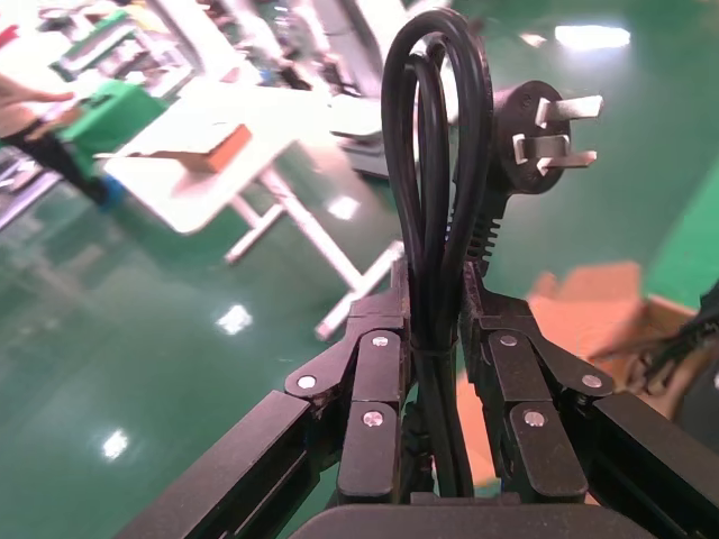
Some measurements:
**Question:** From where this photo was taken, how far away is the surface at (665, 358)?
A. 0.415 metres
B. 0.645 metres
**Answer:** A.

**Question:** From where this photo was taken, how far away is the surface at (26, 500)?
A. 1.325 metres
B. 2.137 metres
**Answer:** B.

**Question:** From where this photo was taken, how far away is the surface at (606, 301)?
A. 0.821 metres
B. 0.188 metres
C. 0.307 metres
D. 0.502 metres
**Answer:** D.

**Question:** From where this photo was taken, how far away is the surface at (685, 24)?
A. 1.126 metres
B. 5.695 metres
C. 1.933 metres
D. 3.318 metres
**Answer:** C.

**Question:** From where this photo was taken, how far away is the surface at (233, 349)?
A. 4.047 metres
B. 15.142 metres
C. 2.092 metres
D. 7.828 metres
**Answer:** C.

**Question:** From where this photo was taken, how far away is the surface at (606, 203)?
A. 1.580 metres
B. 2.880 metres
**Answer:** A.

